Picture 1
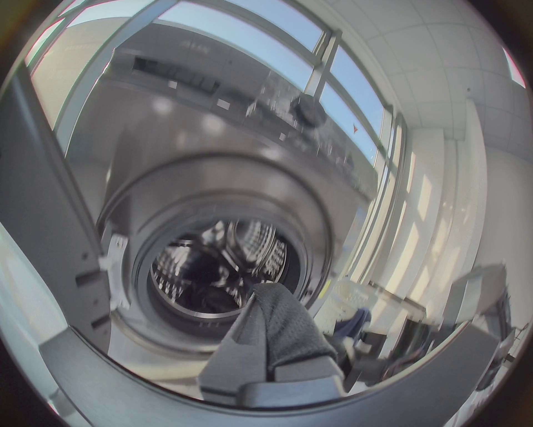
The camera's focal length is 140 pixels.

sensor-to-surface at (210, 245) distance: 47.4 centimeters
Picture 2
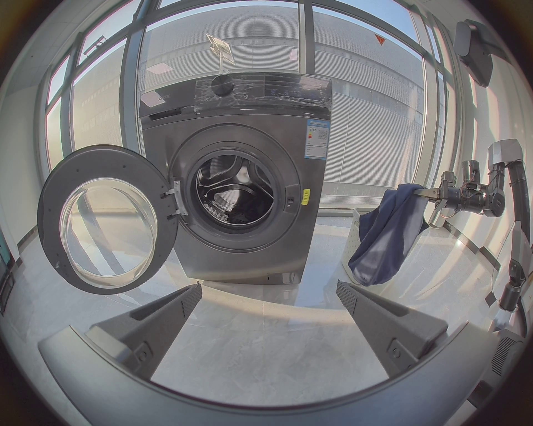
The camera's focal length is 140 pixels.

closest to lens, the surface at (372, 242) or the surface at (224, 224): the surface at (372, 242)
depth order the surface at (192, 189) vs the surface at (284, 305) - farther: the surface at (284, 305)
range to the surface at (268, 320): 52.3 centimeters
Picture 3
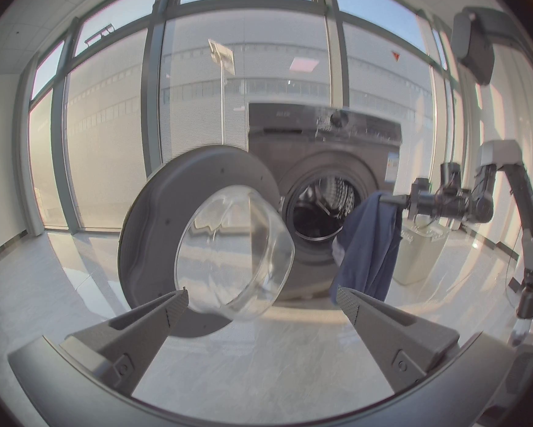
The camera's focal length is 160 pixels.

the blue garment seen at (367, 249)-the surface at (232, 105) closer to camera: the blue garment seen at (367, 249)
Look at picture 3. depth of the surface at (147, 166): 100.6 centimeters
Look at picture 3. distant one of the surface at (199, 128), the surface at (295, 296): the surface at (199, 128)
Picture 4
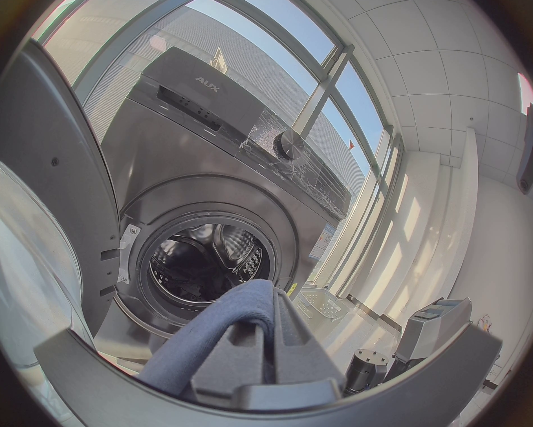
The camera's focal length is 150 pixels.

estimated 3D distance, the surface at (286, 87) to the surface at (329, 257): 212.8 centimeters
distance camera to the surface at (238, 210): 28.4 centimeters
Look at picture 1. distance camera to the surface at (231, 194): 19.2 centimeters
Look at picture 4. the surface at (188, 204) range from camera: 23.7 centimeters
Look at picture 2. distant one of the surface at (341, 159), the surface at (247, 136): the surface at (341, 159)
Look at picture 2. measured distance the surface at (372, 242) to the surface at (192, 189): 62.2 centimeters
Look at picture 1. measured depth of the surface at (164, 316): 19.8 centimeters
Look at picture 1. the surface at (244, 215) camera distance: 20.0 centimeters
